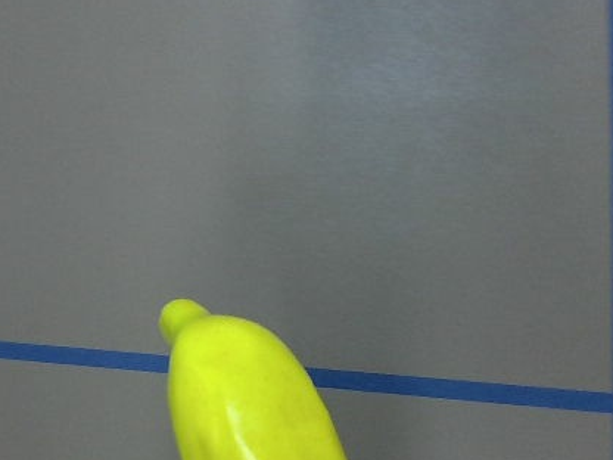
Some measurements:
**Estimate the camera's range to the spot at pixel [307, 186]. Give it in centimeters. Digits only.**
38.9

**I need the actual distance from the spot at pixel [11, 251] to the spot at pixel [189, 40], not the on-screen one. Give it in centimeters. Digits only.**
16.6

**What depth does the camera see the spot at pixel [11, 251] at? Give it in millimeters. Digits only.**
396

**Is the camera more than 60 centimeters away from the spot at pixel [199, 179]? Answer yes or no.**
no

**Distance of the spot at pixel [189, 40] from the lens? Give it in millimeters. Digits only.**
413

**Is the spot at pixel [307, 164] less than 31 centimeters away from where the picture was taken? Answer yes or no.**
no

